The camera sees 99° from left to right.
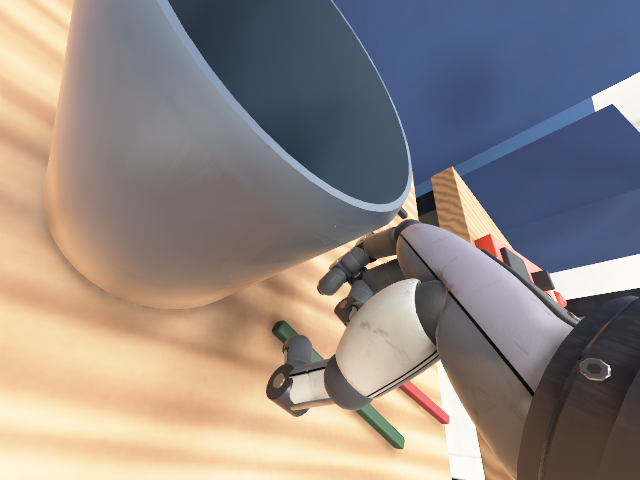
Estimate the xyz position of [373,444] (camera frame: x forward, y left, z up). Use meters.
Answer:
(0.179, -0.035, -0.134)

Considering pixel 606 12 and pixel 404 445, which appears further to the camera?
pixel 606 12

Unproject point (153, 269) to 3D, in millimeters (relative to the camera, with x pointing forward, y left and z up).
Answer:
(82, 50, -9)

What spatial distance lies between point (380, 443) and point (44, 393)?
18.3cm

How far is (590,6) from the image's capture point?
2.774ft

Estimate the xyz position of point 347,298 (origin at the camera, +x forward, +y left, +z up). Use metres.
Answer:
(0.139, -0.014, -0.030)

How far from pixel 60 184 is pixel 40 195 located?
1.70 inches

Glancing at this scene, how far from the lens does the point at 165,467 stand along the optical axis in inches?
4.03

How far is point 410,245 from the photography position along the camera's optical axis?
0.325 ft

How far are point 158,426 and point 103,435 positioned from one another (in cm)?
1.7

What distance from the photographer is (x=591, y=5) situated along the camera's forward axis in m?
0.843

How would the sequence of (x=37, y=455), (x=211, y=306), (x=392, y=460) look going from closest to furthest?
1. (x=37, y=455)
2. (x=211, y=306)
3. (x=392, y=460)

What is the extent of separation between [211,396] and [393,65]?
1214mm

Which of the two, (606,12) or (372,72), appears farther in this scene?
(606,12)

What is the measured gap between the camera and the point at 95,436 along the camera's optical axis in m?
0.092

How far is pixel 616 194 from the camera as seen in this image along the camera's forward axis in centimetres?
89.5

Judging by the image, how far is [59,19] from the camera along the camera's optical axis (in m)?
0.132

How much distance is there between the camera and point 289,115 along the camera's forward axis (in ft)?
0.431

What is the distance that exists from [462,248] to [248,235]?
65 millimetres

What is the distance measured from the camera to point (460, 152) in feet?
4.293

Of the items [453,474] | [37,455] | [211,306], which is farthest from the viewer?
[453,474]

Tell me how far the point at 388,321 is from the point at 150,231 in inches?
2.61

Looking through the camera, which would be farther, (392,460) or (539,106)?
(539,106)
